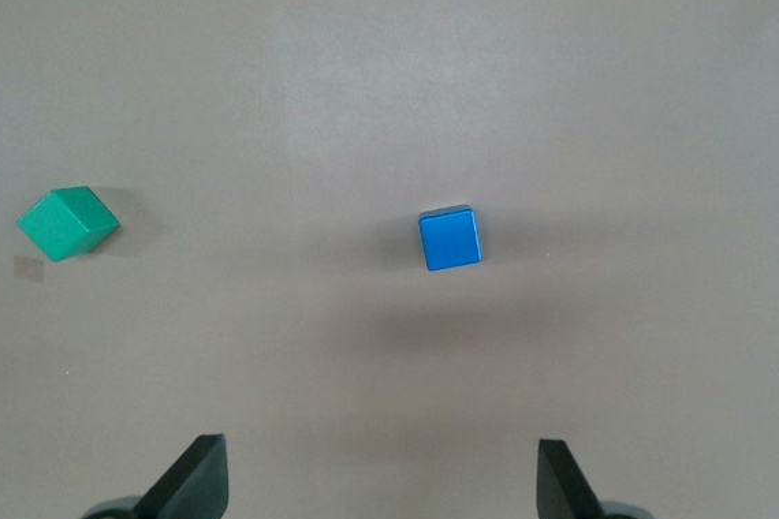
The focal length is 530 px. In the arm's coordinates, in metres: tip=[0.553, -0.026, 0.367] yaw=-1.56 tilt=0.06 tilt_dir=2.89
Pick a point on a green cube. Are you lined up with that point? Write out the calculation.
Green cube: pixel (70, 220)
Spot straight below the gripper: (412, 252)
Error right in the image ~ -0.308 m
Error up in the image ~ 0.042 m
Image right, in the arm's axes = (cos(yaw), sin(yaw)) = (cos(-1.56), sin(-1.56)) = (0.011, -1.000)
Image up, in the arm's axes = (-sin(yaw), cos(yaw)) = (1.000, 0.011)
Move = error right * image right + error up * image up = -0.308 * (0.011, -1.000) + 0.042 * (1.000, 0.011) = (0.039, 0.308) m
Goal = tip + move = (0.553, -0.026) + (0.039, 0.308) = (0.592, 0.282) m
Distance to move = sqrt(0.039**2 + 0.308**2) = 0.310 m
Lined up (within 0.02 m)? 0.310 >= 0.02, so no
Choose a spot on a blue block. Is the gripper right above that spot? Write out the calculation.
Blue block: pixel (450, 234)
Spot straight below the gripper: (412, 252)
Error right in the image ~ 0.035 m
Error up in the image ~ 0.025 m
Image right, in the arm's axes = (cos(yaw), sin(yaw)) = (cos(-1.56), sin(-1.56)) = (0.011, -1.000)
Image up, in the arm's axes = (-sin(yaw), cos(yaw)) = (1.000, 0.011)
Move = error right * image right + error up * image up = 0.035 * (0.011, -1.000) + 0.025 * (1.000, 0.011) = (0.025, -0.035) m
Goal = tip + move = (0.553, -0.026) + (0.025, -0.035) = (0.578, -0.061) m
Distance to move = sqrt(0.025**2 + (-0.035)**2) = 0.043 m
Lined up (within 0.02 m)? 0.043 >= 0.02, so no
